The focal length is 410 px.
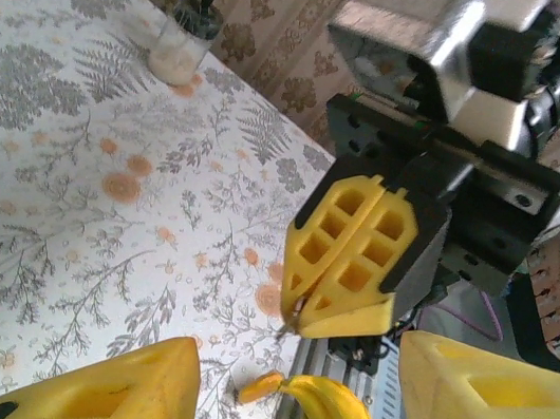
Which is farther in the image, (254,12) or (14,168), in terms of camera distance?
(254,12)

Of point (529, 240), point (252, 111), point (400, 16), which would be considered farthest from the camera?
point (252, 111)

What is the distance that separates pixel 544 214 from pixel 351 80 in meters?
0.597

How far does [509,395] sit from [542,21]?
0.100m

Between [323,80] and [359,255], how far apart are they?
24.29 inches

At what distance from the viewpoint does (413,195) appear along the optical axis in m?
0.153

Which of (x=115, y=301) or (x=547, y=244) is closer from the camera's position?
(x=115, y=301)

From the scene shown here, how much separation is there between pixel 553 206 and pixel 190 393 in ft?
0.451

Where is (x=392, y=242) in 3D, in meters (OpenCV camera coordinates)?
(0.041, 0.012, 0.150)

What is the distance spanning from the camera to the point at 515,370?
0.232ft

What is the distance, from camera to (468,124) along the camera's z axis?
0.160m

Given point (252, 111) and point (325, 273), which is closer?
point (325, 273)

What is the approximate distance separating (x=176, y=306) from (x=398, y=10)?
349mm

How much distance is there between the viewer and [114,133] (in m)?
0.474

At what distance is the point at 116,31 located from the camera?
22.81 inches

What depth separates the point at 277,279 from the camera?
495mm

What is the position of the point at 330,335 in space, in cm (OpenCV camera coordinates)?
(2.0, 4.9, 16.0)

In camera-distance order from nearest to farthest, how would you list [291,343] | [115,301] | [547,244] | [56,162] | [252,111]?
1. [115,301]
2. [56,162]
3. [291,343]
4. [252,111]
5. [547,244]

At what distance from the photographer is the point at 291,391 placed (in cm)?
39.0

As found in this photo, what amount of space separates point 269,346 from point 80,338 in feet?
0.604

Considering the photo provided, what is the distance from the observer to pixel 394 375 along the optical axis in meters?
0.519

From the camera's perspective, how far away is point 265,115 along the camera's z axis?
2.241 ft

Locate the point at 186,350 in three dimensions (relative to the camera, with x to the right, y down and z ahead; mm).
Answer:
(-19, 29, 85)
